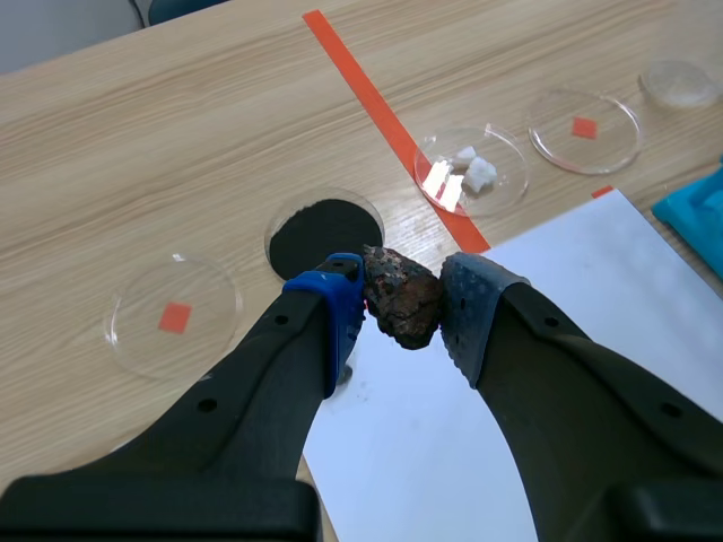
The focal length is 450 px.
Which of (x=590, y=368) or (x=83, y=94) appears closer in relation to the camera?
(x=590, y=368)

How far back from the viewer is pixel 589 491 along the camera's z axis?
0.080 m

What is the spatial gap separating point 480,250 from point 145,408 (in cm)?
25.4

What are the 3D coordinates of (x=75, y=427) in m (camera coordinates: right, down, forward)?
(-0.186, 0.095, 0.281)

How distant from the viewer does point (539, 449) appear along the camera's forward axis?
97 millimetres

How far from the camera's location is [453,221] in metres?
0.341

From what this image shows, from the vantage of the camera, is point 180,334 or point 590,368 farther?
point 180,334

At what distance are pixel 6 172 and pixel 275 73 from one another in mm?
252

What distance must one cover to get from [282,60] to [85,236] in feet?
0.804

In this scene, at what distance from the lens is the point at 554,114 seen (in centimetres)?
38.7

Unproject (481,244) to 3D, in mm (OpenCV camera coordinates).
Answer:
(86, -26, 331)

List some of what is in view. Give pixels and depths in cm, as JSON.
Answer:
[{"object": "black powder dish", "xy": [320, 230], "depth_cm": 33.9}]

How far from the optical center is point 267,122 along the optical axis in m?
0.396

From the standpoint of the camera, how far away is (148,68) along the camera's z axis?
0.436 metres

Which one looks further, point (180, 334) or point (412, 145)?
point (412, 145)

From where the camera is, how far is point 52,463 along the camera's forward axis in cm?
27.3

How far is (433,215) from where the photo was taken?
1.129ft

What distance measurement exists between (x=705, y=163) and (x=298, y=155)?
0.334m
